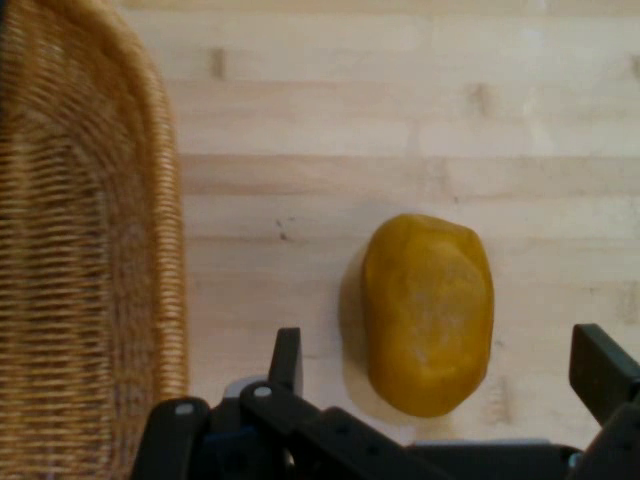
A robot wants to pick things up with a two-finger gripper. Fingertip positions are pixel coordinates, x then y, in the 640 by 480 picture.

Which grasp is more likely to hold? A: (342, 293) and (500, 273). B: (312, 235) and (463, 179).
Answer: A

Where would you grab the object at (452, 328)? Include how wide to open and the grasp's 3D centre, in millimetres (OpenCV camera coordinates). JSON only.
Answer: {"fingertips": [[336, 314], [508, 317]], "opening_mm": 81, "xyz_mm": [48, 36, 287]}

